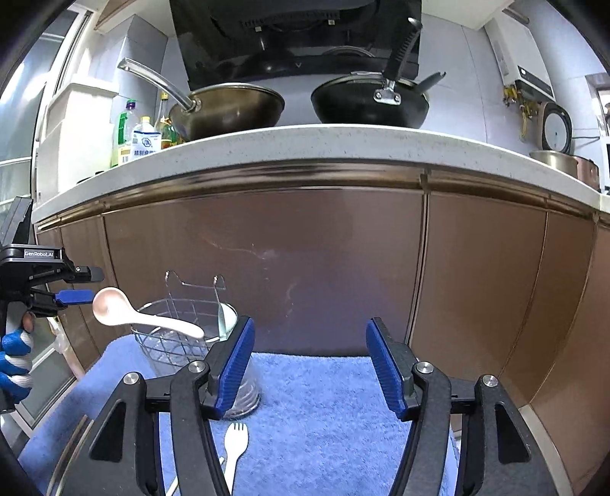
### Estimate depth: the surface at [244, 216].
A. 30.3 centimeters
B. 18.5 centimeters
A

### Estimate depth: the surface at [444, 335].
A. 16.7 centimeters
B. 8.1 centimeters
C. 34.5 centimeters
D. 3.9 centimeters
C

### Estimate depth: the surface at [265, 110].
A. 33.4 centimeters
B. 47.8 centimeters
B

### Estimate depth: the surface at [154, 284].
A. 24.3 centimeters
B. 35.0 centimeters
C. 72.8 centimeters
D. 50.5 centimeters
B

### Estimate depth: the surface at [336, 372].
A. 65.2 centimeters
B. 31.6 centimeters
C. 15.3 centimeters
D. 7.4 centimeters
B

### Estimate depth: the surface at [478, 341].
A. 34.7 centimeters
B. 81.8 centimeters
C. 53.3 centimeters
A

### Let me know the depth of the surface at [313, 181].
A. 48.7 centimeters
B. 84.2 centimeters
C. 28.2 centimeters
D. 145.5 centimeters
C

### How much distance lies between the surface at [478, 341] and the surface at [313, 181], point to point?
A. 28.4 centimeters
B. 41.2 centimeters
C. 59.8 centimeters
B

